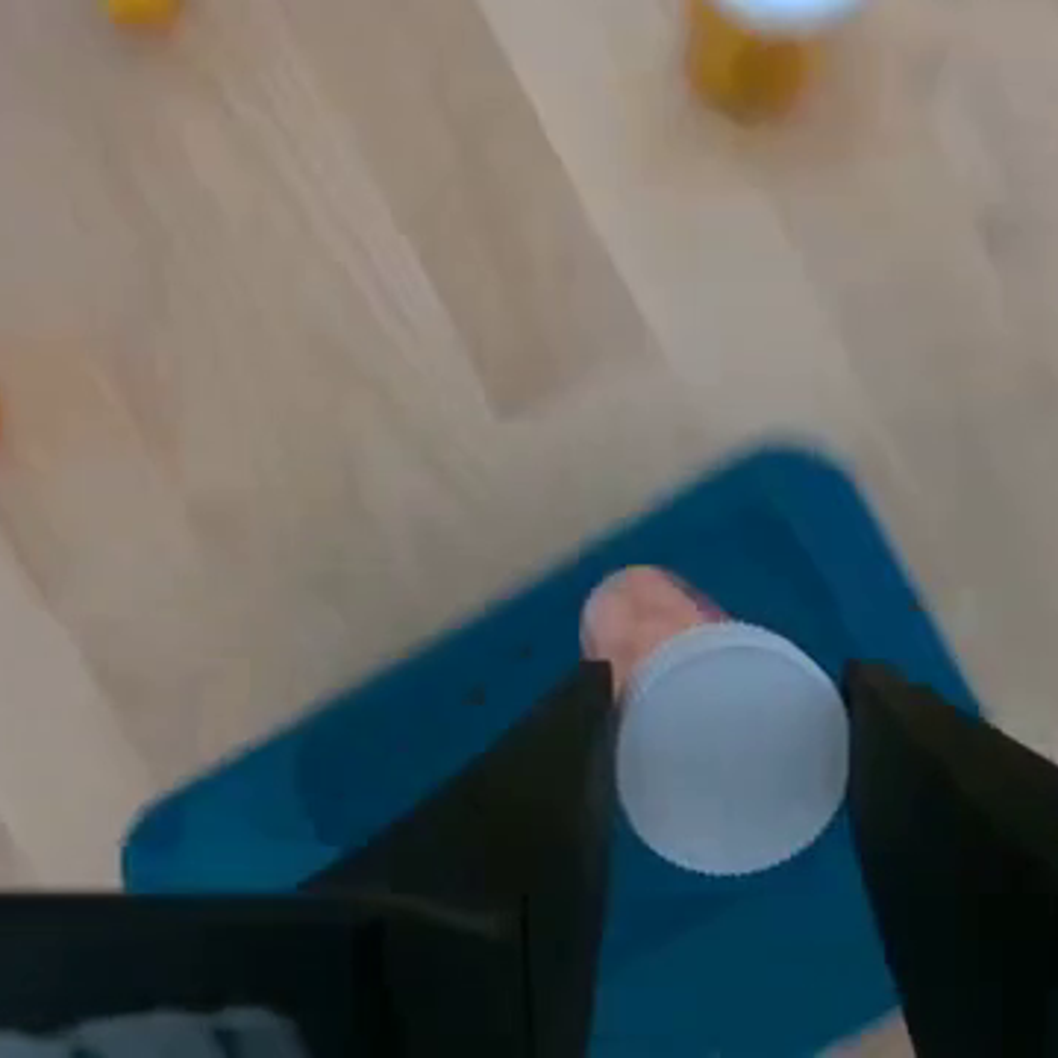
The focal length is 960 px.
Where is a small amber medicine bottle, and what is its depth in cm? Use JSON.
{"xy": [739, 74], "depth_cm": 24.5}
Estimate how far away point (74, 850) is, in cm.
27.6
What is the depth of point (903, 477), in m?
0.265
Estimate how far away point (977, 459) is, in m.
0.264
